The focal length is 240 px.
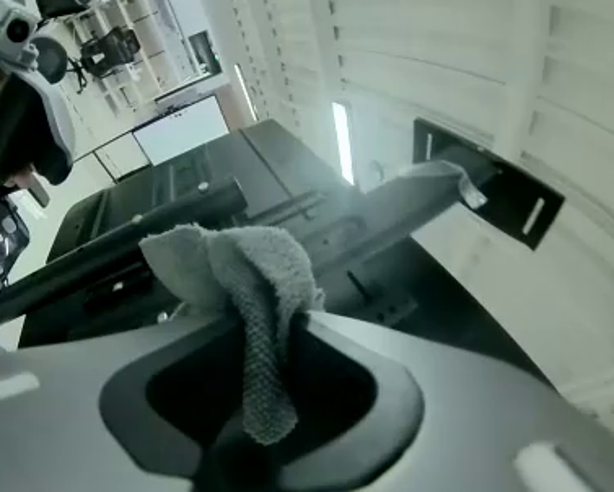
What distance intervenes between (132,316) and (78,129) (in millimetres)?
3372

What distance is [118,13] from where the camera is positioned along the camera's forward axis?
2.191 meters

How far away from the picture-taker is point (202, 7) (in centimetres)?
278.6

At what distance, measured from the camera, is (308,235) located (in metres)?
0.267

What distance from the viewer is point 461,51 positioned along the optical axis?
1000 millimetres

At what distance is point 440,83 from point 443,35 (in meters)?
0.309

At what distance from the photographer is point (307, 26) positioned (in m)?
1.905

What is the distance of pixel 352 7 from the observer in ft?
4.395

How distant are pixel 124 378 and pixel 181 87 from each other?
510.4 centimetres

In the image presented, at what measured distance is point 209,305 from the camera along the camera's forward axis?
0.112 metres

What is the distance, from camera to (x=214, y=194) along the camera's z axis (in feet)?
0.888

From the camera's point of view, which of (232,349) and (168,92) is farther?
(168,92)

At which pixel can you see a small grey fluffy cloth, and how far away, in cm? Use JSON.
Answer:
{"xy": [246, 256], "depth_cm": 9.9}

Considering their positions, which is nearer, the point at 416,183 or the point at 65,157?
the point at 65,157

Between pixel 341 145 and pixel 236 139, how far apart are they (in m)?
1.523

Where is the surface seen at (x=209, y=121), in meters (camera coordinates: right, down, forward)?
(-0.936, -1.180, 2.026)

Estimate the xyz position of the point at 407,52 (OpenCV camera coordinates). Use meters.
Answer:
(0.737, -1.240, 1.291)

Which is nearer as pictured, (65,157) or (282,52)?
(65,157)
